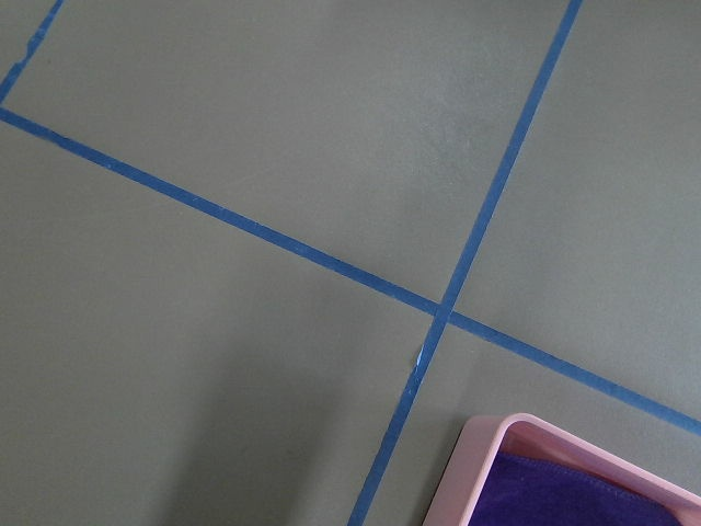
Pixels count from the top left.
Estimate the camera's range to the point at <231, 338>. around 38.3 centimeters
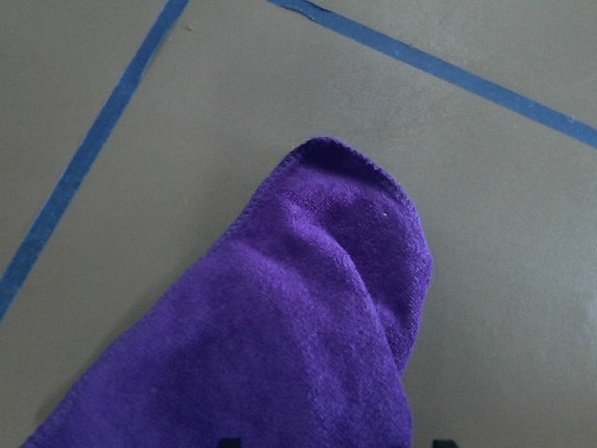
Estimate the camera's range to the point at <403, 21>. around 22.8 centimeters
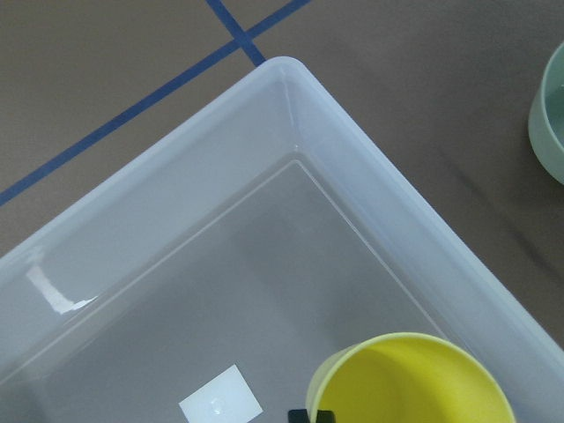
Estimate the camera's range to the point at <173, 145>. around 20.7 centimeters
